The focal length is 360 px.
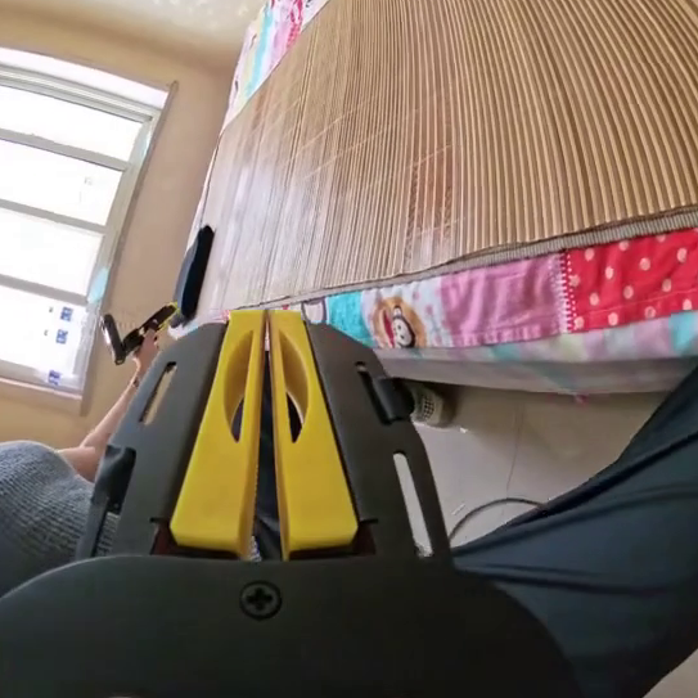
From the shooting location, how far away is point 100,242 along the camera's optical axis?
1324 millimetres

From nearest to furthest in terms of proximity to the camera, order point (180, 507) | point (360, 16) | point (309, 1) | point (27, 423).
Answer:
point (180, 507) < point (360, 16) < point (309, 1) < point (27, 423)

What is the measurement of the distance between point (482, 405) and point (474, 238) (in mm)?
615

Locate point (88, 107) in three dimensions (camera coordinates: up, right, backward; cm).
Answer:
(126.7, -128.3, -125.4)

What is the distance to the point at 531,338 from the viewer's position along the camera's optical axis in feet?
0.795

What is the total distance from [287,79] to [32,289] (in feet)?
4.551

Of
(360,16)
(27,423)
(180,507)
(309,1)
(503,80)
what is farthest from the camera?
(27,423)

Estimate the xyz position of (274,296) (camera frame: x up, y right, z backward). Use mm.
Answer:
(78, -108, -518)

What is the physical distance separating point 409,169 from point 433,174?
4.1 cm

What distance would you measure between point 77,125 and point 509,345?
6.793 ft

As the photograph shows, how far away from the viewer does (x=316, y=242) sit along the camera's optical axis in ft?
1.491

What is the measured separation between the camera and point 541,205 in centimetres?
22.2

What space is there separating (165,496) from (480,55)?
0.413 metres

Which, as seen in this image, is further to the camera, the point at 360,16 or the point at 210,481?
the point at 360,16

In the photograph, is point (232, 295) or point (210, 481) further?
point (232, 295)

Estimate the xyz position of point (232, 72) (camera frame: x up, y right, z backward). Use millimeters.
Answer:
(1442, -532, -1464)

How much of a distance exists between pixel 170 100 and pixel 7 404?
5.216 feet

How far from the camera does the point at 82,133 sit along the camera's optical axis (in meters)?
1.254

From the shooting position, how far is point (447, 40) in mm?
311

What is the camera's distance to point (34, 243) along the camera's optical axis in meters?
1.146

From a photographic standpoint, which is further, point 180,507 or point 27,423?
point 27,423

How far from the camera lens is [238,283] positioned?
2.135 ft

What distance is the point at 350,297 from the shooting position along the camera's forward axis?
373mm
